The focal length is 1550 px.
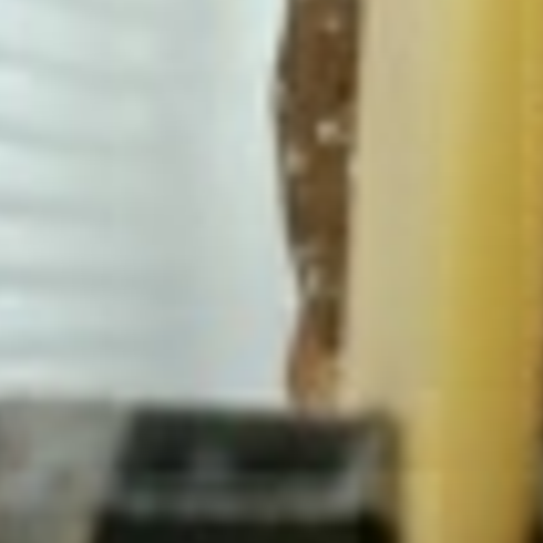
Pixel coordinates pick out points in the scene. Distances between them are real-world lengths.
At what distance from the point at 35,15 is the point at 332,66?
4.8 centimetres

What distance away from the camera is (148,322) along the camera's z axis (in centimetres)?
18.2

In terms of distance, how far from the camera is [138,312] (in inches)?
7.16

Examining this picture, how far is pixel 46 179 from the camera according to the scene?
0.182 metres

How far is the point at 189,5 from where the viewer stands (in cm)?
17.3

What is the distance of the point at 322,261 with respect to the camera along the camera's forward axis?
0.477 feet

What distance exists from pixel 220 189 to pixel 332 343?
0.129 feet

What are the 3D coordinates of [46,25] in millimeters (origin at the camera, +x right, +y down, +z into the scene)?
(-25, -28, 177)

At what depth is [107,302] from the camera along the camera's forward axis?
0.182 meters

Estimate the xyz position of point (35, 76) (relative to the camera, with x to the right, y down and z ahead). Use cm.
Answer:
(-2.7, -2.2, 17.9)

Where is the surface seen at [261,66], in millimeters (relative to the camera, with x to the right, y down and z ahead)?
(-1, -23, 174)

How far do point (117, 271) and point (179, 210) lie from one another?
10mm

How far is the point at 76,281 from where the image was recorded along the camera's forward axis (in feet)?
0.600

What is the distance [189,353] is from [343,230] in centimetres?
4.3

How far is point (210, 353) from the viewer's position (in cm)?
18.1

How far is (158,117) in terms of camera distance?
0.581ft
